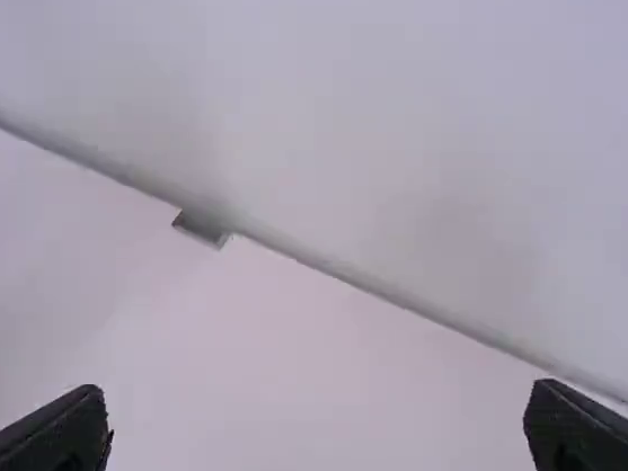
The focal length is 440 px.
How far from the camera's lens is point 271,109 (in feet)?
1.391

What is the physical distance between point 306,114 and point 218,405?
0.278 m

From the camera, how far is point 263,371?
0.425 m

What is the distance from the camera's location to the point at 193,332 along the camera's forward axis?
0.432 meters

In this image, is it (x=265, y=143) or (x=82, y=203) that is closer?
(x=265, y=143)

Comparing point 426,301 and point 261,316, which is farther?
point 426,301

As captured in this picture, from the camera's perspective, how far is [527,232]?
1.370 ft

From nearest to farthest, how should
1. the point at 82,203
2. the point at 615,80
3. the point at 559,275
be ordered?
the point at 615,80 → the point at 559,275 → the point at 82,203

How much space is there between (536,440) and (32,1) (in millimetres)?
543

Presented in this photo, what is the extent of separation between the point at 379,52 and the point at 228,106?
161 millimetres

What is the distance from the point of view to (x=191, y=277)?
0.471m

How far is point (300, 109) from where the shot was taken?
0.413 meters

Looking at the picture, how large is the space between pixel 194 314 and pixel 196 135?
7.45 inches

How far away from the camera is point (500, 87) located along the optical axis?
1.119 ft

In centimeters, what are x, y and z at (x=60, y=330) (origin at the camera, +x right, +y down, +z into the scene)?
(-23.2, 8.7, 40.0)

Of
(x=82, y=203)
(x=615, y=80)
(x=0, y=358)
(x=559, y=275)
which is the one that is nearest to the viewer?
(x=615, y=80)

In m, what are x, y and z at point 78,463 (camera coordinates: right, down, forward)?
(-0.046, 0.044, 0.084)

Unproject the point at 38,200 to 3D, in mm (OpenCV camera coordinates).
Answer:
(-302, -39, 484)

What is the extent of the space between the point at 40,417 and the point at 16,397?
0.359 m

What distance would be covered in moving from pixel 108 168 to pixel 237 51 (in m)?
0.254

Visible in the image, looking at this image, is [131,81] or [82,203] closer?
[131,81]

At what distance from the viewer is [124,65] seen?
44.7cm

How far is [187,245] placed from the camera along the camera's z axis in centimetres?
49.7
